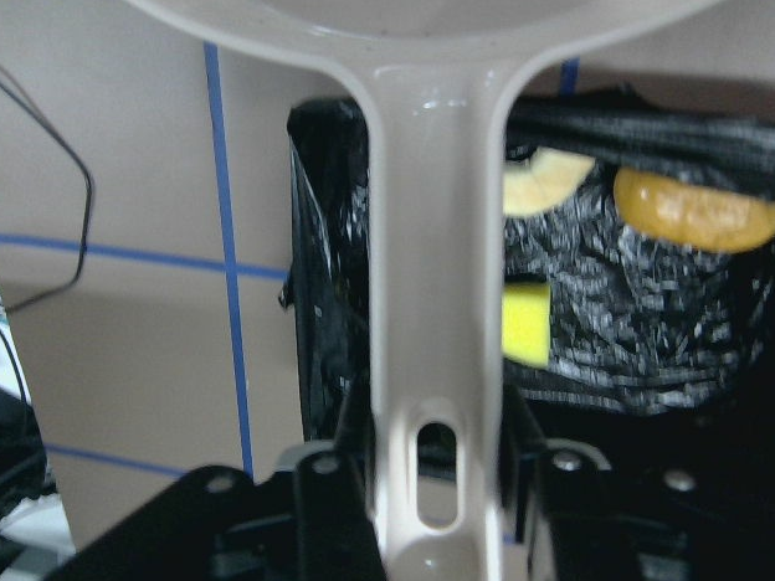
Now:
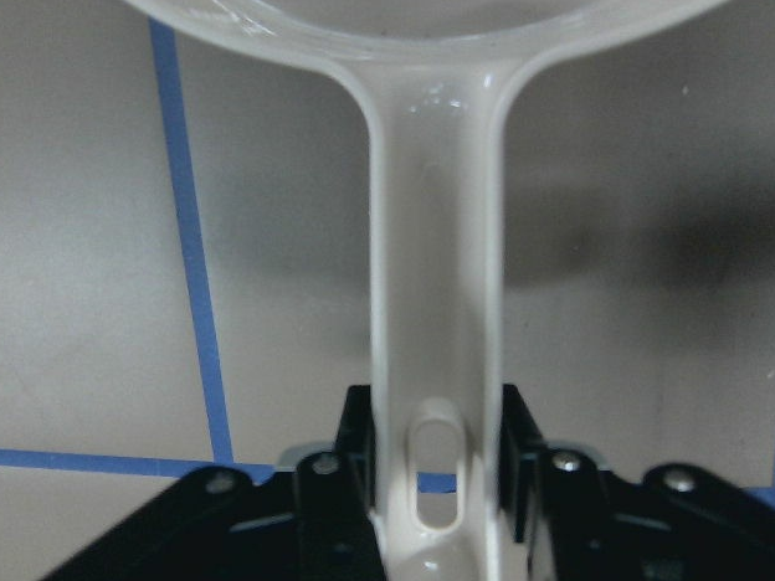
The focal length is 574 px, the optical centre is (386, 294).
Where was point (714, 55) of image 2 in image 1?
out of view
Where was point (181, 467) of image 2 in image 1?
out of view
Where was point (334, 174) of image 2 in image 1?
out of view
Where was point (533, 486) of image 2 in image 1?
on the gripper
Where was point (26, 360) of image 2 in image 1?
out of view
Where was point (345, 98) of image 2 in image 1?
out of view
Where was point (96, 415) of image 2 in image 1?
out of view
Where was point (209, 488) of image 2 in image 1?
on the gripper
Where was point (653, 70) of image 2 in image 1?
out of view
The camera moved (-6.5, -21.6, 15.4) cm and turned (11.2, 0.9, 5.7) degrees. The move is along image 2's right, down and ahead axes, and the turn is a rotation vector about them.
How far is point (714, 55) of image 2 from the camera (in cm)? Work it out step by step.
Match in image 1: out of view, so can't triangulate
Depth by eye ≈ 20.0 cm
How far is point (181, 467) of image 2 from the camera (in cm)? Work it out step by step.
Match in image 1: out of view, so can't triangulate
Depth by eye ≈ 27.2 cm
